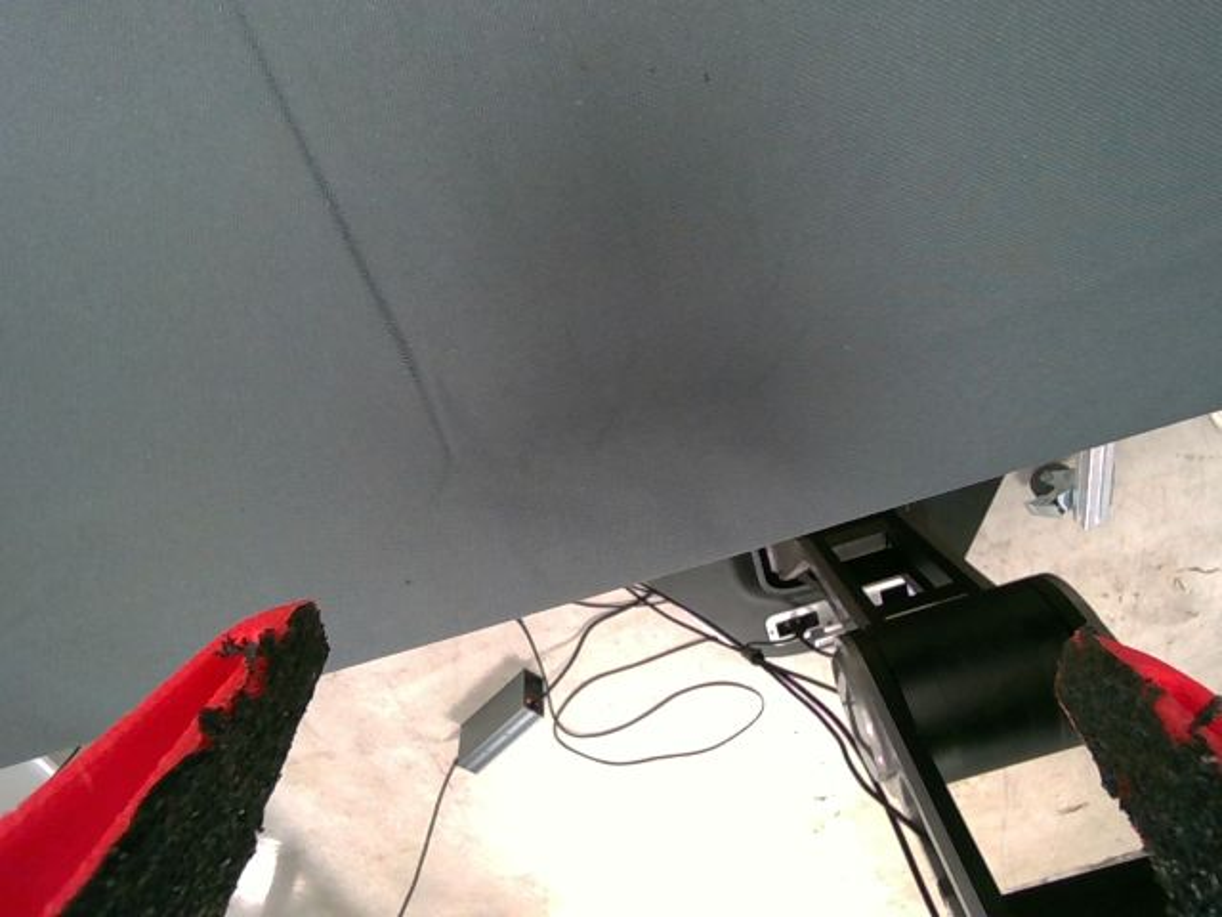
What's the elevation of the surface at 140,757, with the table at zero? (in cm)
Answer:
It's 16.8 centimetres up.
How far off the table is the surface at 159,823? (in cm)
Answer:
Its height is 17.3 centimetres.
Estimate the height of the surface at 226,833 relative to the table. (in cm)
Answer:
Its height is 16.7 centimetres.
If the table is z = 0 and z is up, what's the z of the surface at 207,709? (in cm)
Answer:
Its height is 16.2 centimetres.
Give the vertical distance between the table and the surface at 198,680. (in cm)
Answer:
Its height is 15.9 centimetres.
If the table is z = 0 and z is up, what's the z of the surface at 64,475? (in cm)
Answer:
It's 0.0 centimetres up.
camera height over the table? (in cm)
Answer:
The camera is at 21.7 centimetres.
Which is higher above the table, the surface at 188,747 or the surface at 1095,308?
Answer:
It's the surface at 188,747.
